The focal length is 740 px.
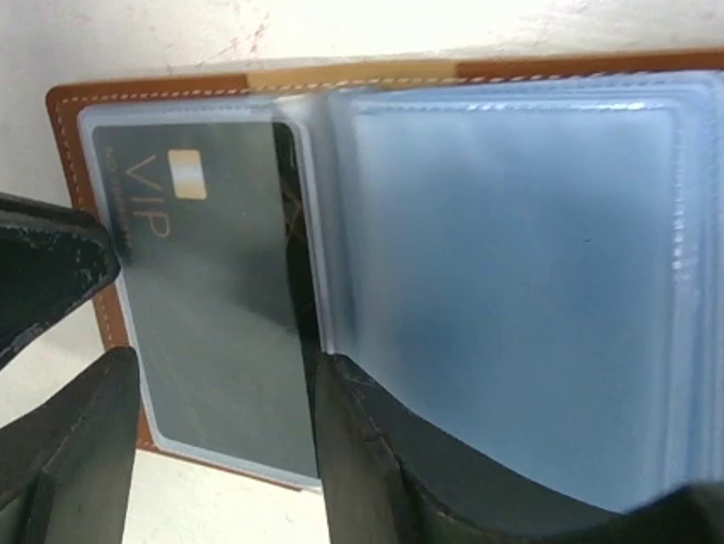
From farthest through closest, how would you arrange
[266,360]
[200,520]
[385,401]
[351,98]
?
[200,520], [266,360], [351,98], [385,401]

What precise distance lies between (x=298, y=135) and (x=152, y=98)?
0.042m

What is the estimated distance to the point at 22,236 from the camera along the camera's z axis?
0.147 m

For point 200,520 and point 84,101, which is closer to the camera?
point 84,101

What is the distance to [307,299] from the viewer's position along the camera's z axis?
0.503 feet

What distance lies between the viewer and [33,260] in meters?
0.151

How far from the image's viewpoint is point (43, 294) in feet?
0.509

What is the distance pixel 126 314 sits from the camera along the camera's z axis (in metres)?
0.178

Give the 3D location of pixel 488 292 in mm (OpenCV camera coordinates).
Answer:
(21, 4, 135)

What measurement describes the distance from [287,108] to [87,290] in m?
0.064

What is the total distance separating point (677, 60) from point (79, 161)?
13.2 centimetres

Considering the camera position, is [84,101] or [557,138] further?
[84,101]

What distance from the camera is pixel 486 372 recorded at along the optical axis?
141 millimetres

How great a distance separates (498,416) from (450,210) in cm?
4.0

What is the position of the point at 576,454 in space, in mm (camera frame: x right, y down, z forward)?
(37, 32, 138)

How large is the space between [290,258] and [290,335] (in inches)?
0.72

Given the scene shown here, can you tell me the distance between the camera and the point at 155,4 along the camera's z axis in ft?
0.503

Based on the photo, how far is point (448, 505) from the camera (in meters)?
0.073

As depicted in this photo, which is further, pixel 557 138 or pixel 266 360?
pixel 266 360

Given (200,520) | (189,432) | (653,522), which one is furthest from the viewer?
(200,520)

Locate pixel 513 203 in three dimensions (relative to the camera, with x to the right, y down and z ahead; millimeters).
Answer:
(24, -11, 127)

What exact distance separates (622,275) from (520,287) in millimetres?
16

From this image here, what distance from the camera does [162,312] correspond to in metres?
0.173
